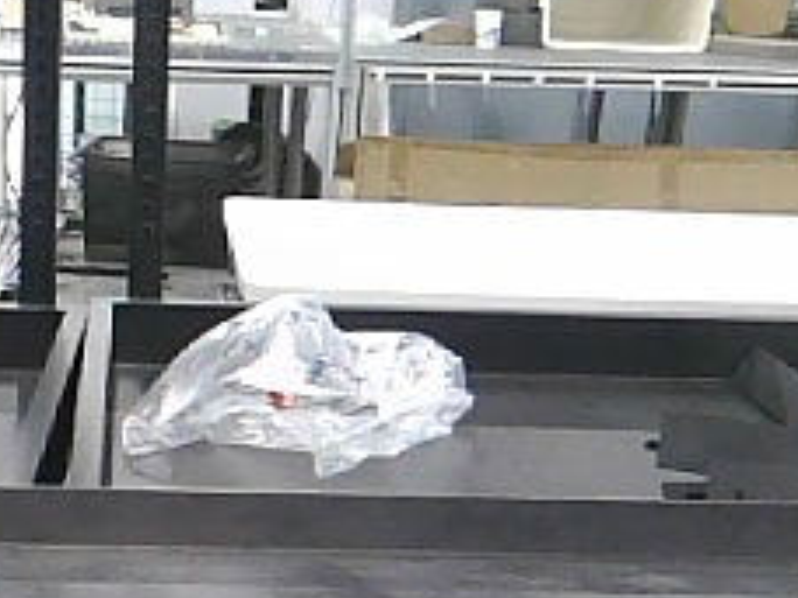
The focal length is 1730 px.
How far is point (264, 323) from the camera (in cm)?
156.3
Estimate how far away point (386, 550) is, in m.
1.048
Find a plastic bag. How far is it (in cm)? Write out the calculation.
Pixel: (274, 379)
Edge pixels: (165, 371), (467, 405)
Size in pixels = √((467 − 165)² + (405 − 371)²) = 304 px
True size ≈ 26.9 cm
Distance from the camera = focal length × true size ÷ size in pixels = 1730 × 26.9 ÷ 304 = 153.1 cm
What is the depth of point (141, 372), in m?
1.655
